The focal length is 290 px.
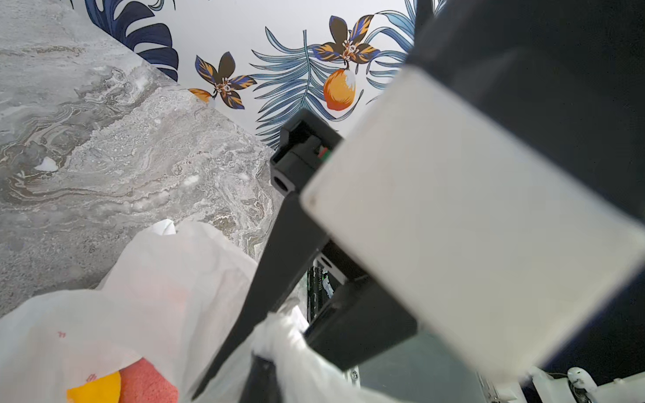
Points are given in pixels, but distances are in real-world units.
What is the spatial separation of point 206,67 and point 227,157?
0.205 metres

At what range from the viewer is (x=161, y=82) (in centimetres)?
49.9

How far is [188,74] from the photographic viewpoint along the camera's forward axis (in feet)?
1.920

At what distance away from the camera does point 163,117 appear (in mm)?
460

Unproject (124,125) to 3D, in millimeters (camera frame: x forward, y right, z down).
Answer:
(397, -294, -106)

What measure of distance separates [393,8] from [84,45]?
0.524m

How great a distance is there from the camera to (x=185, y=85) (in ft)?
1.969

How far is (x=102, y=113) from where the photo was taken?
38.0 cm

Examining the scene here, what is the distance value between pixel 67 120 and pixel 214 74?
311 mm

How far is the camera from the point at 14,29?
0.343 metres

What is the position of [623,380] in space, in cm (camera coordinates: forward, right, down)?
(86.0, 73.6, 41.3)

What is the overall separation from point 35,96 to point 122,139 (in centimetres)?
10.6

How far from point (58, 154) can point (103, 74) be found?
0.174 m

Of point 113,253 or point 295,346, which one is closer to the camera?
point 295,346

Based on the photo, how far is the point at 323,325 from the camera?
11.6 centimetres

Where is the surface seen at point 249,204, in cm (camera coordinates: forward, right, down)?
(50.8, -13.1, 0.3)

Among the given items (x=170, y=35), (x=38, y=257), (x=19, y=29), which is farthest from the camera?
(x=170, y=35)

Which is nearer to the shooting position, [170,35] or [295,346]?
[295,346]

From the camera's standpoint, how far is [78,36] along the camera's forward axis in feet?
1.355

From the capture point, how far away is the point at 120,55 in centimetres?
45.8

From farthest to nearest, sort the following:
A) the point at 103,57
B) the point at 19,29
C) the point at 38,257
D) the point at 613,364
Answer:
the point at 613,364, the point at 103,57, the point at 19,29, the point at 38,257

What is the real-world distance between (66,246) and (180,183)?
166mm

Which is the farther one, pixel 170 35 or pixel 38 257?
pixel 170 35
